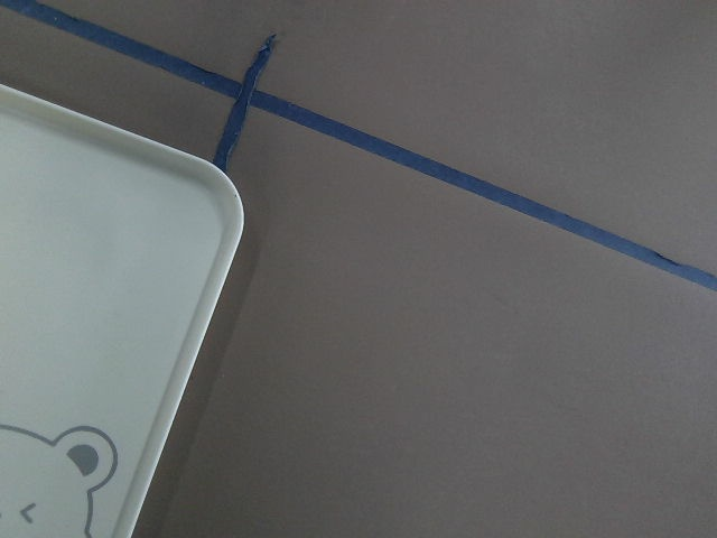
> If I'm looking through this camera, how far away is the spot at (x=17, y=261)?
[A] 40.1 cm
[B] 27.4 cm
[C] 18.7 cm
[B] 27.4 cm
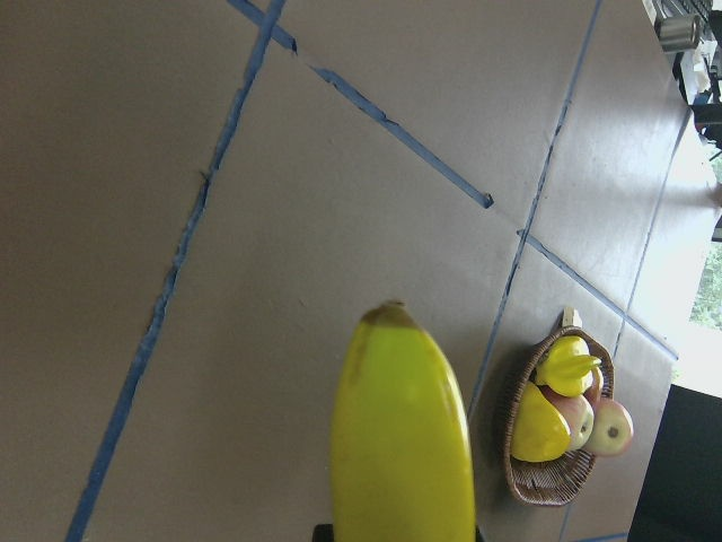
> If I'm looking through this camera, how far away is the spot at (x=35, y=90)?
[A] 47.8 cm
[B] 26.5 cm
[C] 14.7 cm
[B] 26.5 cm
